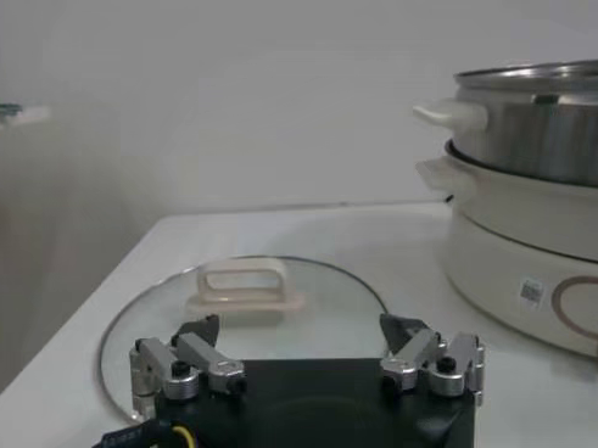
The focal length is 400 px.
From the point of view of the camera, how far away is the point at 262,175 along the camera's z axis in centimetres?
69.3

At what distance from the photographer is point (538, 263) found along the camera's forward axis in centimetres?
32.4

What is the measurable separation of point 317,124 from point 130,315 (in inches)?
16.25

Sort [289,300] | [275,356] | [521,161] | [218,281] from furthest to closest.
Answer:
1. [218,281]
2. [289,300]
3. [275,356]
4. [521,161]

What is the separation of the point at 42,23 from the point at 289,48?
0.39 metres

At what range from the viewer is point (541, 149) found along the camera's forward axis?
299mm

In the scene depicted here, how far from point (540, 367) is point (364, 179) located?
421 mm

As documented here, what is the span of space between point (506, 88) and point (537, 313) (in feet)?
0.60

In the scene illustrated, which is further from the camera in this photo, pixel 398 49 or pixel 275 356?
pixel 398 49

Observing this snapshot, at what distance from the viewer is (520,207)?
1.070ft

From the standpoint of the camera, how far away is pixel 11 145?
0.67 m

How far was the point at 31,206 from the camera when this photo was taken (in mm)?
712

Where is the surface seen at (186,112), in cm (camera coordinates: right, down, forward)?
(-18.6, -18.4, 65.4)

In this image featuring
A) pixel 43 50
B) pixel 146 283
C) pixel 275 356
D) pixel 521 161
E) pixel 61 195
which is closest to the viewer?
pixel 521 161

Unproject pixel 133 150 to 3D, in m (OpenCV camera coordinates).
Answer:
(-0.286, -0.127, 0.676)

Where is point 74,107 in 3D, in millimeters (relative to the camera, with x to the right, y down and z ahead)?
(-375, -194, 650)

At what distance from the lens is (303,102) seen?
2.125ft

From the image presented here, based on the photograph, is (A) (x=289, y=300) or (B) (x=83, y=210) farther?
(B) (x=83, y=210)

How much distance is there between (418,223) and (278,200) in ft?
0.79

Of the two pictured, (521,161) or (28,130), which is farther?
(28,130)

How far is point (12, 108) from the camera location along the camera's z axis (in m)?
0.48

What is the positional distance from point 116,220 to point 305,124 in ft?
1.27

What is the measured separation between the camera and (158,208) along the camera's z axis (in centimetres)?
71.4
